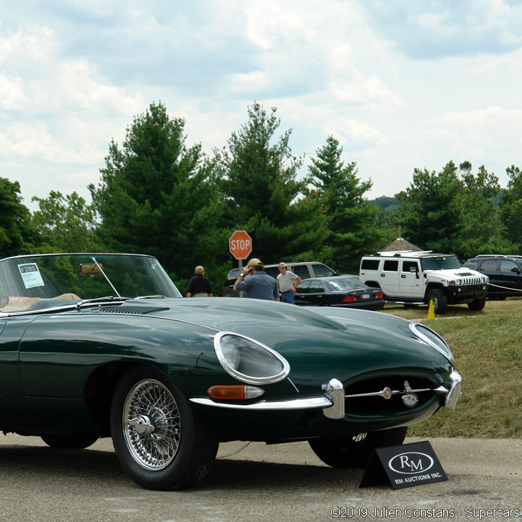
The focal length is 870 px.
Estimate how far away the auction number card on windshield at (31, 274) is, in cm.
628.9
